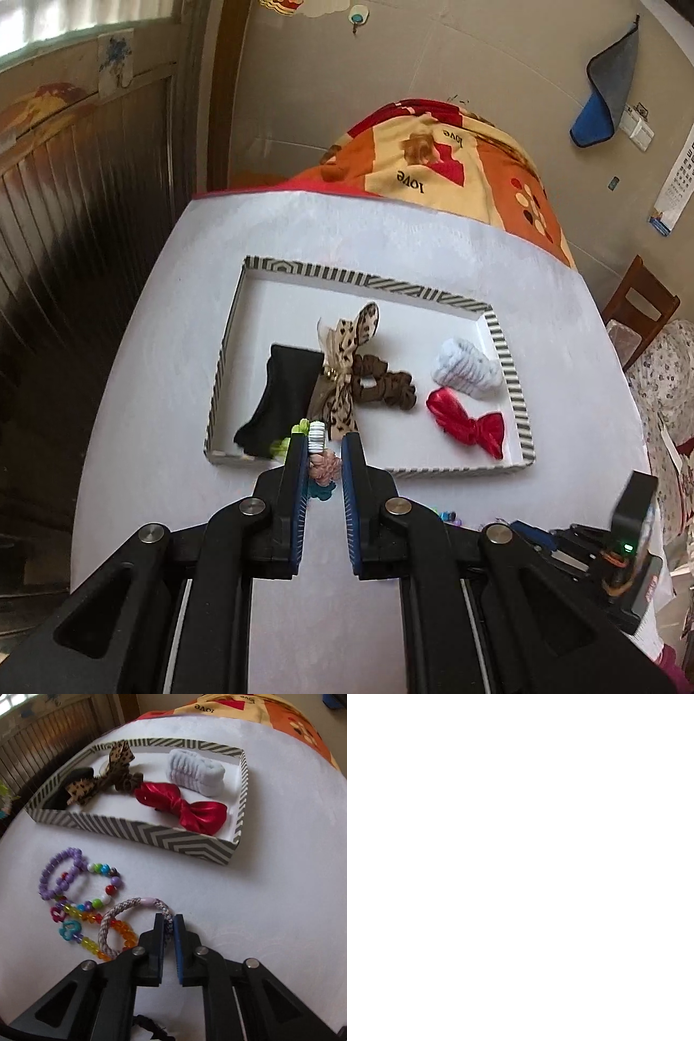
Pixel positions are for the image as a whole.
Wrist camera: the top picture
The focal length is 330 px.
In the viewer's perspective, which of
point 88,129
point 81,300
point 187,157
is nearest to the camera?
point 88,129

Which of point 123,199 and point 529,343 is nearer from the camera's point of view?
point 123,199

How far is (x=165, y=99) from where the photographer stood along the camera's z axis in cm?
35.7

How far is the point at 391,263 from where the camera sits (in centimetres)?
43.0

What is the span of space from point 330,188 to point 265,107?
1.250 feet

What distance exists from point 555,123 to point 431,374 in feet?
2.450

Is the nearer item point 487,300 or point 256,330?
point 256,330

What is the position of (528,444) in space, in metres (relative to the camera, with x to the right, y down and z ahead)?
(0.201, 0.106, 0.313)

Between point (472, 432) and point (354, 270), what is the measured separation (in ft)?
0.727

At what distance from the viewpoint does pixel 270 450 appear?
0.244 m

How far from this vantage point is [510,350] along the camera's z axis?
1.439 feet

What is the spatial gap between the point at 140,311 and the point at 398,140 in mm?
532

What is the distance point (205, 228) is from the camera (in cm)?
38.9

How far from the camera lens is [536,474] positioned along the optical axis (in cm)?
33.2

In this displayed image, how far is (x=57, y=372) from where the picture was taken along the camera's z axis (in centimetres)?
28.0

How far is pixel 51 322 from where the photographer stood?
0.851 feet

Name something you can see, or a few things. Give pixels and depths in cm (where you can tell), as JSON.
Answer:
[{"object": "patterned blanket", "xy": [434, 155], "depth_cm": 53.8}, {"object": "wooden chair", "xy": [642, 304]}, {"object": "chevron-striped tray", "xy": [369, 280], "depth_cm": 38.7}, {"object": "black band", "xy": [284, 395]}]

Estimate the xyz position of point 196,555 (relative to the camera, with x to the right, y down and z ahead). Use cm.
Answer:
(-3.5, 5.0, 6.0)
